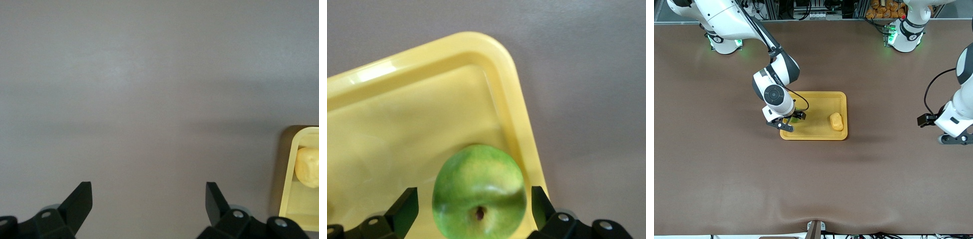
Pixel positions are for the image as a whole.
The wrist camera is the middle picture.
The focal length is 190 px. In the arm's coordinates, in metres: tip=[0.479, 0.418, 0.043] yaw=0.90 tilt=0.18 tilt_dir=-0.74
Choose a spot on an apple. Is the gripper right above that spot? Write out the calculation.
Apple: at (479, 192)
Spot straight below the gripper: (474, 190)
Offset right in the image ~ 0.005 m
Offset up in the image ~ 0.017 m
Image right, in the arm's axes = (cos(yaw), sin(yaw)) = (cos(0.90), sin(0.90)) = (0.622, 0.783)
Image up, in the arm's axes = (-sin(yaw), cos(yaw)) = (-0.783, 0.622)
Move = offset right * image right + offset up * image up = 0.005 * (0.622, 0.783) + 0.017 * (-0.783, 0.622) = (-0.010, 0.014) m
New position = tip + move = (0.479, 0.418) + (-0.010, 0.014) = (0.469, 0.432) m
Length of the move = sqrt((-0.010)**2 + 0.014**2) = 0.017 m
Lined up (within 0.02 m)? 0.017 < 0.02, so yes
